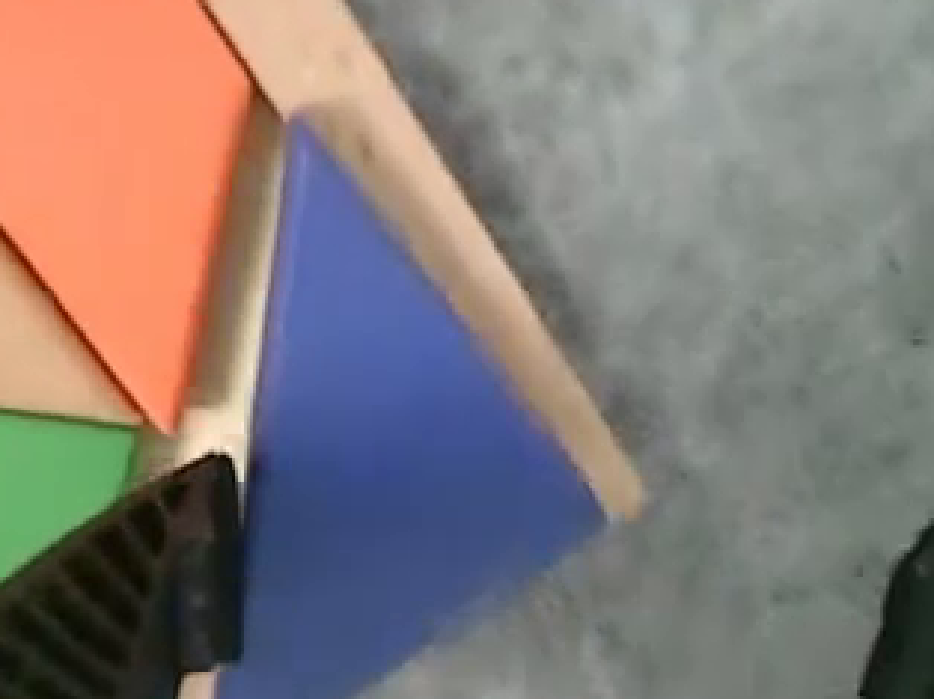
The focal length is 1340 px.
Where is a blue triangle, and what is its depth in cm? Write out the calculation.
Location: (408, 492)
Edges: (255, 456), (594, 500)
Size in the image = sqrt((594 - 255)^2 + (500 - 456)^2) = 342 px
Physical size ≈ 3.3 cm
Depth = focal length * physical size / size in the image = 1340 * 3.3 / 342 = 12.9 cm
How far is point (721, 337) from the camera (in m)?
0.140
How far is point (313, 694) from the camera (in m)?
0.135
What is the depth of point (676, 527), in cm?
14.8
